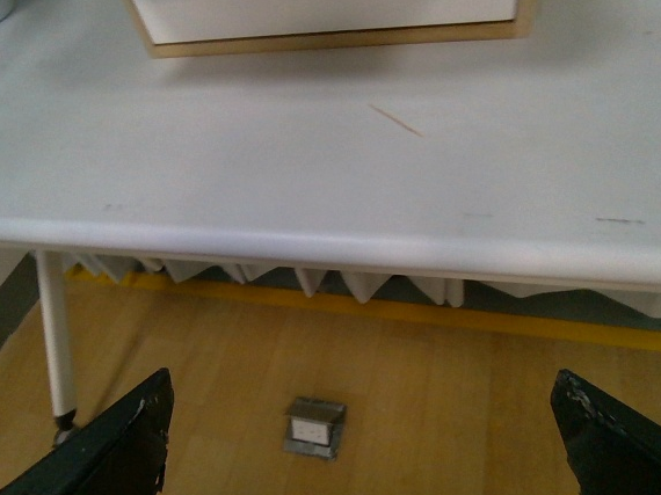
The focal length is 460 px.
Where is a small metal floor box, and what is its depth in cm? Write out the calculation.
Position in the image: (314, 428)
Opposite edges: (289, 423), (341, 433)
Apparent size = sqrt((341 - 289)^2 + (433 - 423)^2) = 53 px
Physical size: about 10.5 cm
Depth = focal length * physical size / apparent size = 460 * 10.5 / 53 = 91.1 cm
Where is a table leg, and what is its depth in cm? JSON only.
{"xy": [55, 342], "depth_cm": 75.6}
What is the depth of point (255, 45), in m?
0.42
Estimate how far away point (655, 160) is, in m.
0.26
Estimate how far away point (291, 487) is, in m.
0.89
